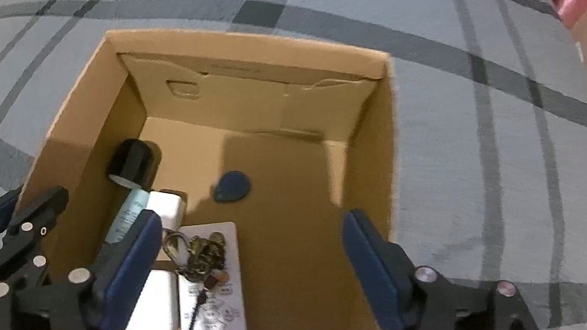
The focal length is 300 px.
Determine whether the blue key fob is wider than 1 centimeter.
=> Yes
Compute the norm of the vector from the black-capped bottle at [133, 159] to the blue key fob at [232, 186].
=> 8.9 centimeters
Estimate depth: the white remote.
=> 18.0 centimeters
